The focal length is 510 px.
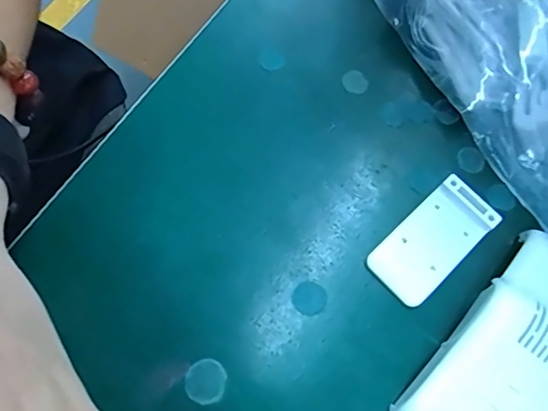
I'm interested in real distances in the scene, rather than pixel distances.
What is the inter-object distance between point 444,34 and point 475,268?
0.357 feet

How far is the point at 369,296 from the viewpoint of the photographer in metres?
0.209

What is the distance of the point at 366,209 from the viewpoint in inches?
8.73

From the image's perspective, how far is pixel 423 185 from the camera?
0.738 feet

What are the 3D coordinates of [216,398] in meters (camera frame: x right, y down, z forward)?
(-0.022, 0.072, 0.190)

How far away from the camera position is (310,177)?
22.5cm

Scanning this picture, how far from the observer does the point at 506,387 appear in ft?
0.556

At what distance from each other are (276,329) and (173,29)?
67.7 centimetres

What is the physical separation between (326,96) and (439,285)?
0.326 ft

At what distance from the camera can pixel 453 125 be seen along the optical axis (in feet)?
0.786

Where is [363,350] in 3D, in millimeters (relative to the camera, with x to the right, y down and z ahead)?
(35, 57, 201)

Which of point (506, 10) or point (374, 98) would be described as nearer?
point (506, 10)

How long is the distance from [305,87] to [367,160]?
0.047 meters

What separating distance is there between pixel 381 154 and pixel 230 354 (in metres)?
0.110

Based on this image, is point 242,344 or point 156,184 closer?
point 242,344

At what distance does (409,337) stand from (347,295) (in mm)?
29

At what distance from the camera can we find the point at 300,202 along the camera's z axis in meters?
0.219

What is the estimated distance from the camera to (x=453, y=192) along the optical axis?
0.219m

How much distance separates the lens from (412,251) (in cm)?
21.3

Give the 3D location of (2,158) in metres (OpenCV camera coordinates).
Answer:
(-0.087, -0.015, 0.163)

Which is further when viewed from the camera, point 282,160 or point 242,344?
point 282,160
